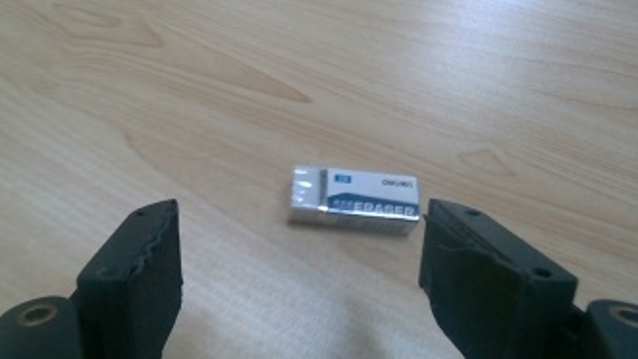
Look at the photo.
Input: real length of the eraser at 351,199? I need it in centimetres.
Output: 4.3 cm
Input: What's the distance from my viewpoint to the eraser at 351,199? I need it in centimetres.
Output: 14.3 cm
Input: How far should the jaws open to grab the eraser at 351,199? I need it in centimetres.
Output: 2.0 cm
